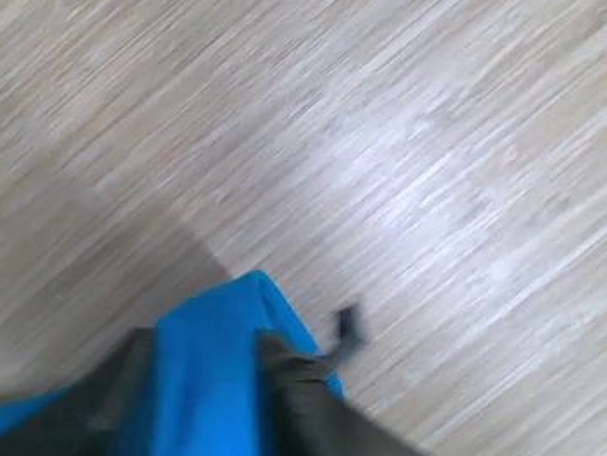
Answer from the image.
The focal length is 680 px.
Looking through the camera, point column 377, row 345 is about 234 millimetres away.
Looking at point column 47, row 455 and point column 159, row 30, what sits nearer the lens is point column 47, row 455.
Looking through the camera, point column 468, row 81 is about 231 millimetres away.
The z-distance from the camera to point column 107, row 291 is 218 millimetres.
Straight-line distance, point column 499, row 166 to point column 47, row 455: 192 millimetres.
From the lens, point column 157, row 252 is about 219 millimetres away.
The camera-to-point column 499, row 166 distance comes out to 235 millimetres.
